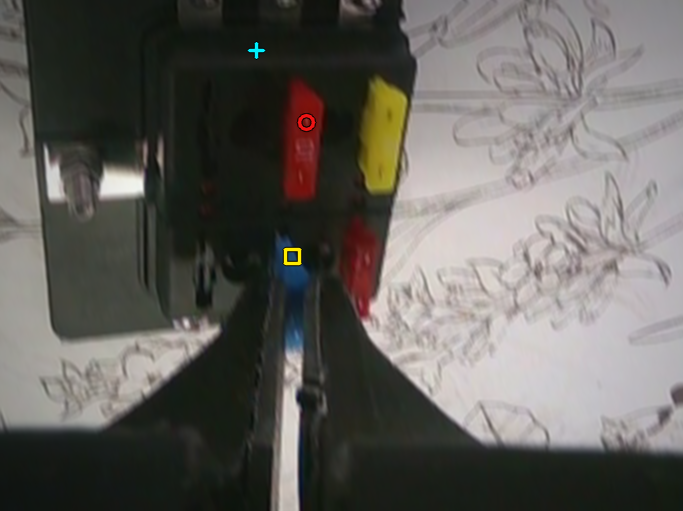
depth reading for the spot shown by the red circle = 13.3 cm
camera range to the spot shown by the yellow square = 14.7 cm
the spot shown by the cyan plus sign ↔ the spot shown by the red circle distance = 1.5 cm
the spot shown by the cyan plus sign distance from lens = 13.1 cm
